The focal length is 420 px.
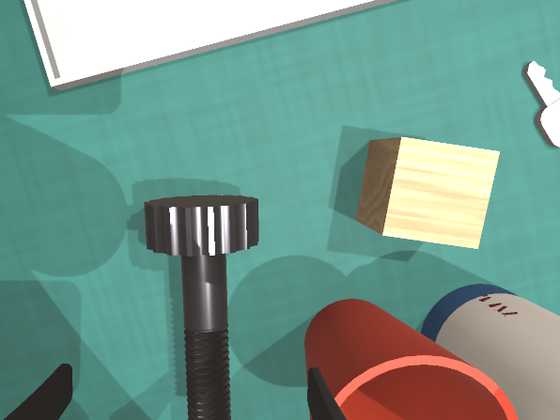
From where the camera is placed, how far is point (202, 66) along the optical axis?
0.193 meters

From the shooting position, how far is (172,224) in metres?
0.156

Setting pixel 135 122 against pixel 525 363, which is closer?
pixel 525 363

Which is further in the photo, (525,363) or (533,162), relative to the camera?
(533,162)

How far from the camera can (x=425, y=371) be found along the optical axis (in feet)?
0.621

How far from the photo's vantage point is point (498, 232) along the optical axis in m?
0.218

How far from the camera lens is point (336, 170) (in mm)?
206

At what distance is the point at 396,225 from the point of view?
17.2 centimetres

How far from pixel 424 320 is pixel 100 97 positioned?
19.1 centimetres

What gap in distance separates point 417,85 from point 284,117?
0.064 m

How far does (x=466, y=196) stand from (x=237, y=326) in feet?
0.392

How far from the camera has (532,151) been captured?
214mm

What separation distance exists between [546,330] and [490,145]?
0.288 feet

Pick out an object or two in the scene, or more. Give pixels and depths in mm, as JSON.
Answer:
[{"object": "key", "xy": [557, 110], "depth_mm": 209}, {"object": "cup", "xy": [404, 393], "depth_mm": 198}, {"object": "bolt", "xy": [204, 291], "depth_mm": 173}, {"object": "block", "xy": [427, 191], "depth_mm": 171}]

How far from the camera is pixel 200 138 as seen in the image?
197 millimetres

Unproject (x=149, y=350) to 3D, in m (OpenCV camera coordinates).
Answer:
(-0.066, 0.070, 0.208)

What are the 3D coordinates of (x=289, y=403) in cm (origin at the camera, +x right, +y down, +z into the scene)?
(0.4, 10.0, 21.9)
